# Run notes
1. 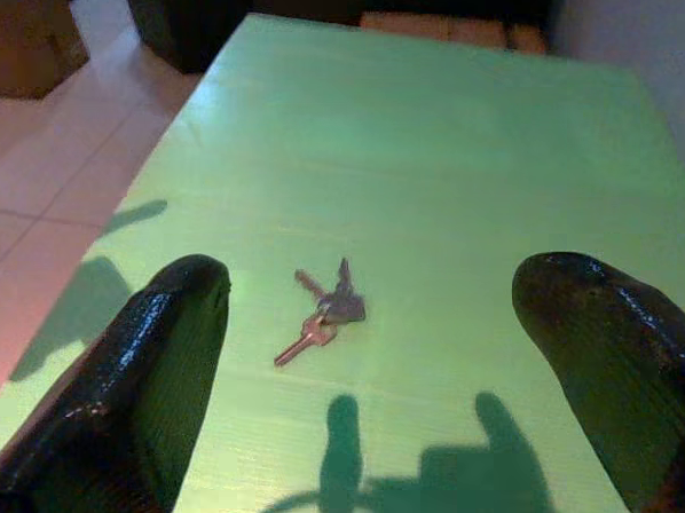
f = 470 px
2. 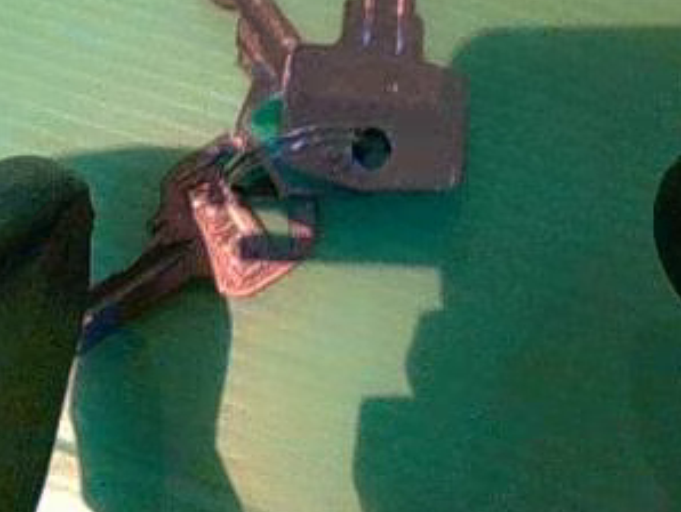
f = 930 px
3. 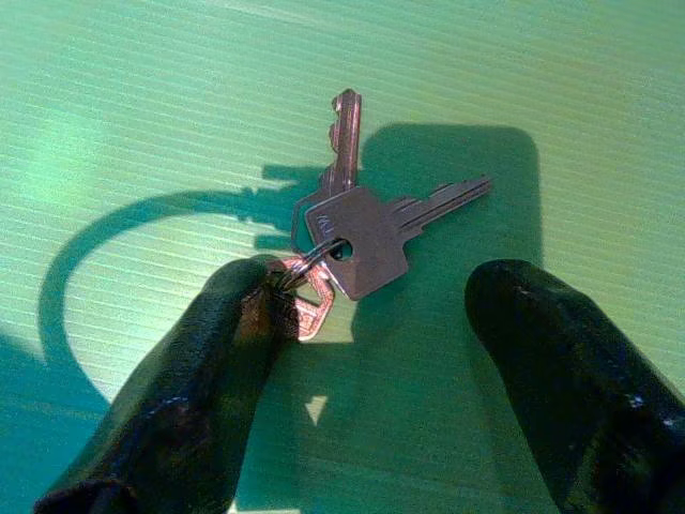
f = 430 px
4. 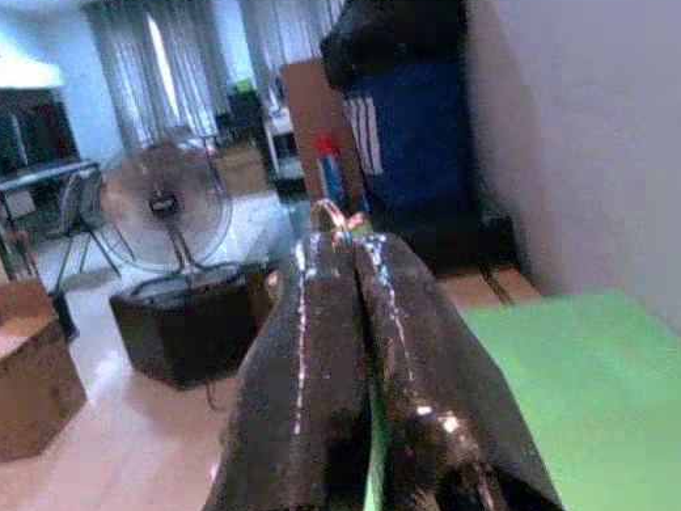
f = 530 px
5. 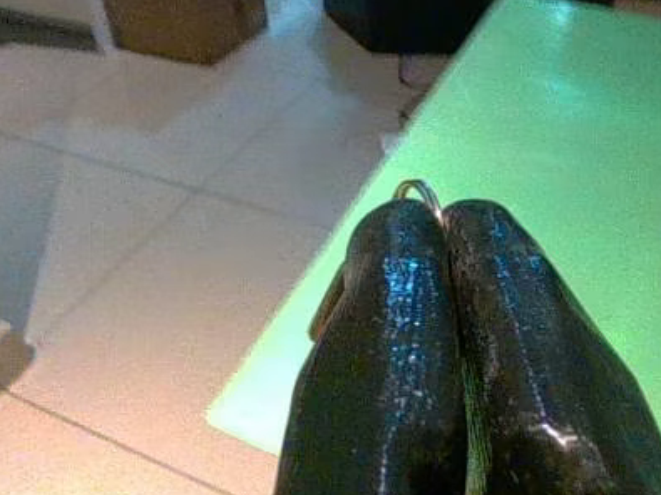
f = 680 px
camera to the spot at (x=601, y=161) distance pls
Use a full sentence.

Seen from the camera, the spot at (x=601, y=161) lies at a depth of 18.5 inches.

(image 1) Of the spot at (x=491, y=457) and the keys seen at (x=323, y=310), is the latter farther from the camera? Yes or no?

Yes

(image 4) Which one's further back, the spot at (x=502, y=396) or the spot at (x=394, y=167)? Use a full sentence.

Comparing how far the spot at (x=502, y=396) and the spot at (x=394, y=167) are from the camera, the farther is the spot at (x=394, y=167).

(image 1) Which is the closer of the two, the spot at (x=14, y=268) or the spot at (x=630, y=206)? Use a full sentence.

Of the spot at (x=14, y=268) and the spot at (x=630, y=206), the one in front from the camera's view is the spot at (x=630, y=206).

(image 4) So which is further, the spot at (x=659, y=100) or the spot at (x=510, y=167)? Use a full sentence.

From the camera's viewpoint, the farther of the spot at (x=659, y=100) and the spot at (x=510, y=167) is the spot at (x=510, y=167).

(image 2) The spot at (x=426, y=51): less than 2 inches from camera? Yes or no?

No

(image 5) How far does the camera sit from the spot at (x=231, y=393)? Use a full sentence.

The range from the camera to the spot at (x=231, y=393) is 13.6 inches.

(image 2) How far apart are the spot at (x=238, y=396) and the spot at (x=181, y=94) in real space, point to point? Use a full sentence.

The Euclidean distance from the spot at (x=238, y=396) to the spot at (x=181, y=94) measures 1.6 inches.

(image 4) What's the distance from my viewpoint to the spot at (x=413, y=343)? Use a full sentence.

Relative to the camera, the spot at (x=413, y=343) sits at a depth of 2.6 inches.

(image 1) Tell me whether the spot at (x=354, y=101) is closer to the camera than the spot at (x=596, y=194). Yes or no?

No

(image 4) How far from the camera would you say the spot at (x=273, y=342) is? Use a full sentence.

The range from the camera to the spot at (x=273, y=342) is 2.6 inches.

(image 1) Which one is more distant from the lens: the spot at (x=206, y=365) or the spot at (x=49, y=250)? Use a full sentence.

Given the spot at (x=206, y=365) and the spot at (x=49, y=250), the farther one from the lens is the spot at (x=49, y=250).

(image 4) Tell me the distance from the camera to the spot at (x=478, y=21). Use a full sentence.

The estimated depth of the spot at (x=478, y=21) from the camera is 36.4 inches.

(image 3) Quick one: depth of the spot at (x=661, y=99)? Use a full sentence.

The estimated depth of the spot at (x=661, y=99) from the camera is 4.8 inches.

